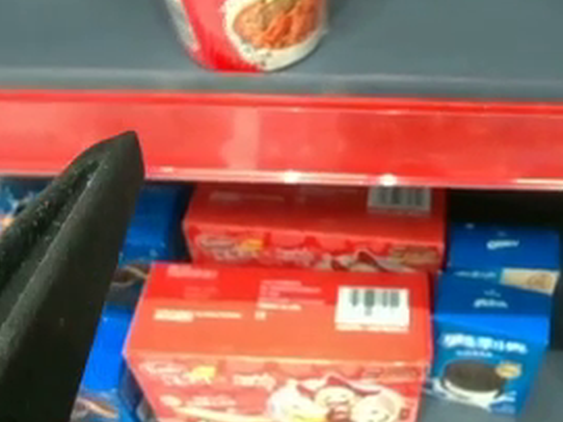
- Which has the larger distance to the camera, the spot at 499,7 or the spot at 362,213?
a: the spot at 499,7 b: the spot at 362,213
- b
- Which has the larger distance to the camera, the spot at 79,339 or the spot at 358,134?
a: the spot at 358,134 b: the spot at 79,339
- a
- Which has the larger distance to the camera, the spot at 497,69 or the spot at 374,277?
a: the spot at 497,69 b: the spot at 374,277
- b
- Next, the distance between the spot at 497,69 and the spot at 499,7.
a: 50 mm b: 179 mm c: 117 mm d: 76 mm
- a
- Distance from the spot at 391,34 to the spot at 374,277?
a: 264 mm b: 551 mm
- a
